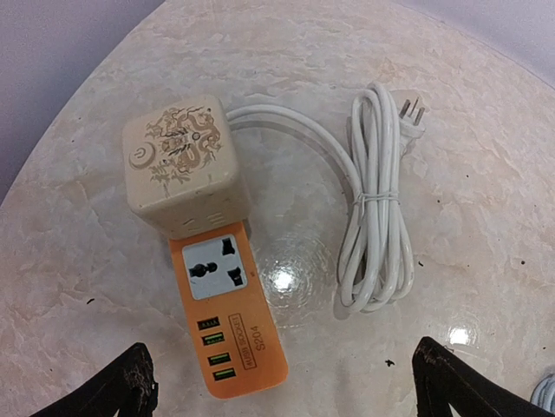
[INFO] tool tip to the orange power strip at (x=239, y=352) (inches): 3
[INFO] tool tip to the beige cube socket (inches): 3
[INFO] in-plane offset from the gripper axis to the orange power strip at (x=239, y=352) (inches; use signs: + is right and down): (-1, 2)
